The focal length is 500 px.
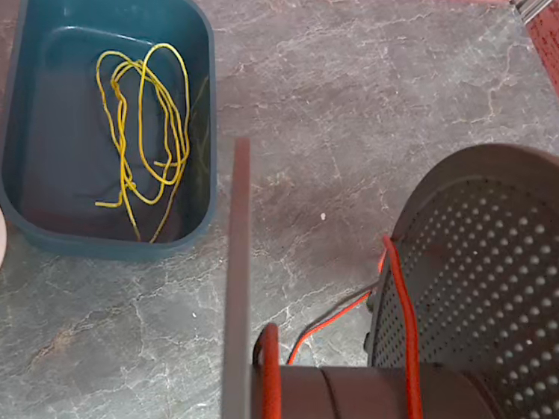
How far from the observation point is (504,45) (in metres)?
0.774

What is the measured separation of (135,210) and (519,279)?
0.367 metres

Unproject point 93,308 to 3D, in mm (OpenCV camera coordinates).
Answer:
(-152, 76, 394)

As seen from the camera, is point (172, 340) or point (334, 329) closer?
point (172, 340)

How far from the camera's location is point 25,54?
394mm

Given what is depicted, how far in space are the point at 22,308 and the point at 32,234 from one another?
0.241ft

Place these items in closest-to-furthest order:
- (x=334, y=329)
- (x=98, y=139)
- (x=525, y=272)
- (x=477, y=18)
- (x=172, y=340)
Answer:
(x=525, y=272) < (x=172, y=340) < (x=98, y=139) < (x=334, y=329) < (x=477, y=18)

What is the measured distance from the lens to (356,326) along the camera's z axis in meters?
0.492

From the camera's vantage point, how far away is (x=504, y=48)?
770 millimetres

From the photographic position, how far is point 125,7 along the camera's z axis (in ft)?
1.538

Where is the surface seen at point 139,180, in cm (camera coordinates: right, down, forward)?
(-12.8, -2.4, 44.5)

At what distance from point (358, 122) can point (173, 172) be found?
9.37 inches

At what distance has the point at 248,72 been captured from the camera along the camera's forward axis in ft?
1.816

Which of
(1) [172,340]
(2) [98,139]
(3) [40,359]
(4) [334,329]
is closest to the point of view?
(3) [40,359]

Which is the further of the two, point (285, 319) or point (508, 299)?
point (285, 319)

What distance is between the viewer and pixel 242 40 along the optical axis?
0.568 meters

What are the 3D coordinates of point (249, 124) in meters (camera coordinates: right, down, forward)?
(-0.035, -0.082, 0.529)

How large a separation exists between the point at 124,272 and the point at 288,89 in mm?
271

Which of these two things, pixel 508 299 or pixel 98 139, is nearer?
pixel 508 299

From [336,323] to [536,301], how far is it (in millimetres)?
383

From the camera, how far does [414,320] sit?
15.5 cm

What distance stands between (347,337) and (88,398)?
0.238 meters

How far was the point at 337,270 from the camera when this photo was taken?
0.507 meters
